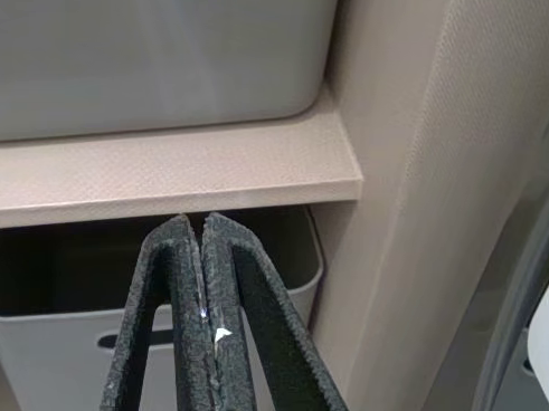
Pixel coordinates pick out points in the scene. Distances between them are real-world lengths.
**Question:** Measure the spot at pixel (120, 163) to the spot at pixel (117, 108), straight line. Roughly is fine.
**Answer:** I get 33 millimetres.

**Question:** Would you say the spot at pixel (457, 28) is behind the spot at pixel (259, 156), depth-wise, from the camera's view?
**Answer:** No

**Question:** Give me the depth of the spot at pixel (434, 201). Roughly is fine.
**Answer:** Maybe 398 millimetres.

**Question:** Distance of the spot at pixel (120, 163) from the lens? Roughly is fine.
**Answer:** 445 millimetres from the camera.

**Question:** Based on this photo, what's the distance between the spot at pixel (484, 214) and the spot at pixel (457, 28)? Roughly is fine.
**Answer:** 118 millimetres

